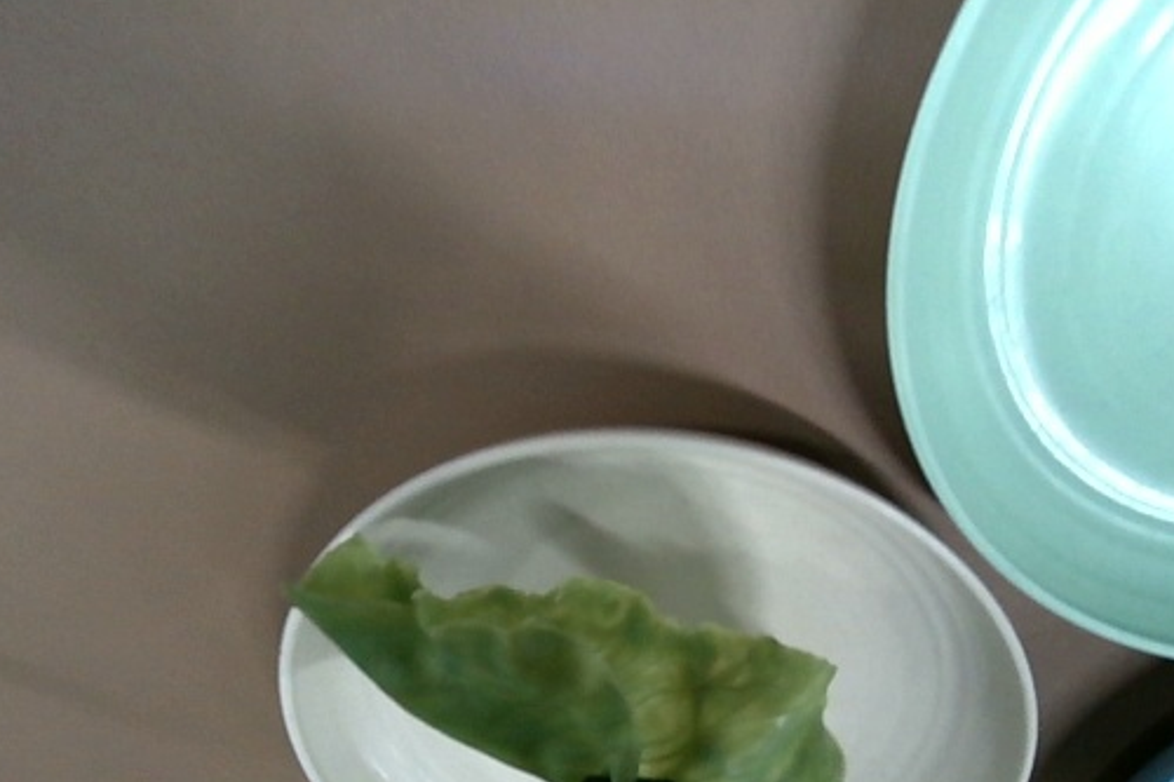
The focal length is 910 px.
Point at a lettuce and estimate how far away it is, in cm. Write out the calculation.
Position in the image: (574, 682)
Endpoints: (533, 774), (635, 592)
Size in pixels = √((635 - 533)² + (774 - 592)²) = 209 px
True size ≈ 3.7 cm
Depth = focal length · true size / size in pixels = 910 · 3.7 / 209 = 16.1 cm
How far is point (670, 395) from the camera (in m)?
0.211
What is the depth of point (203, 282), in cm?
20.3
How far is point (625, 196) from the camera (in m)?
0.186
